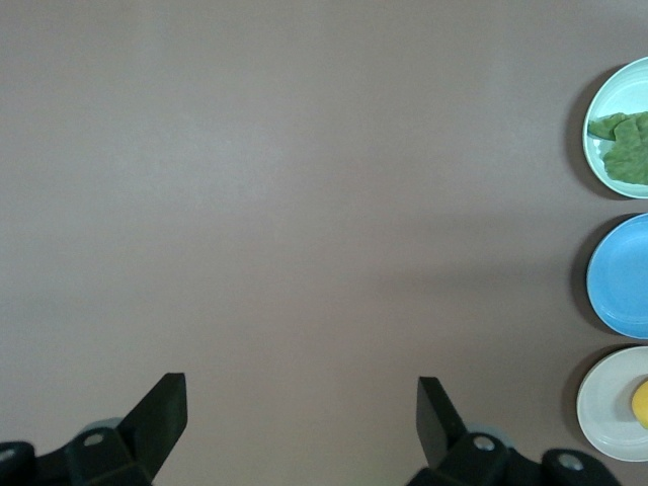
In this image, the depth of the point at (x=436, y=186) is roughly 599 millimeters.
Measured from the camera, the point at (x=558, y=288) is 617 millimeters away.
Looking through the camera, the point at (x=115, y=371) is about 657 millimeters away.
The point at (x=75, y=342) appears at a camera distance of 651 millimeters.
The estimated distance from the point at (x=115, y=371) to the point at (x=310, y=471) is 373 millimeters.
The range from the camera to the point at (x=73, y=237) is 625 millimeters.
